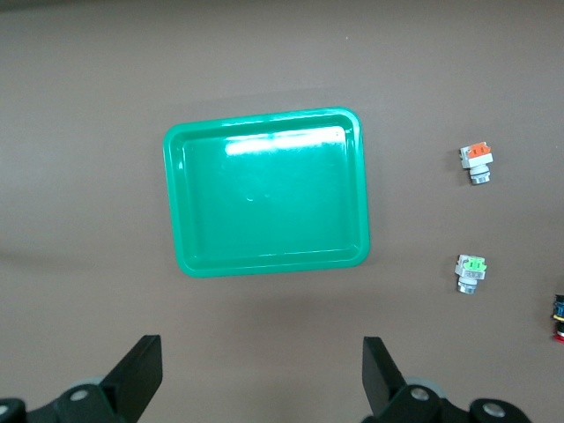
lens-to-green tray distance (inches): 23.5
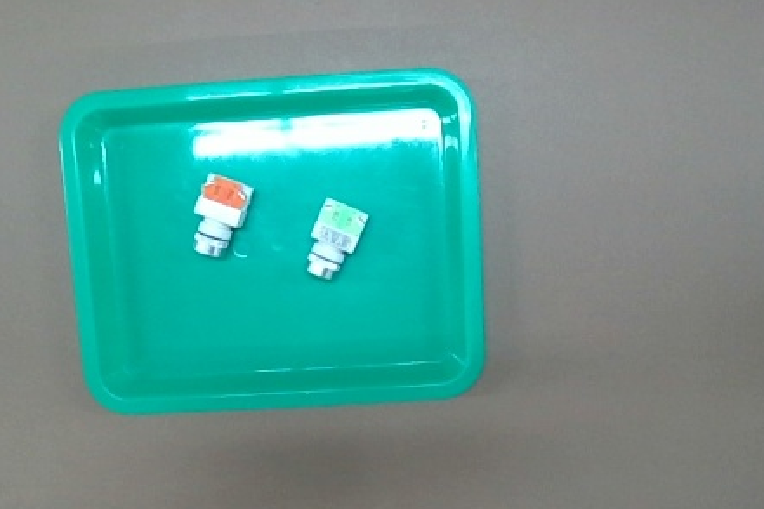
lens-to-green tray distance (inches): 22.9
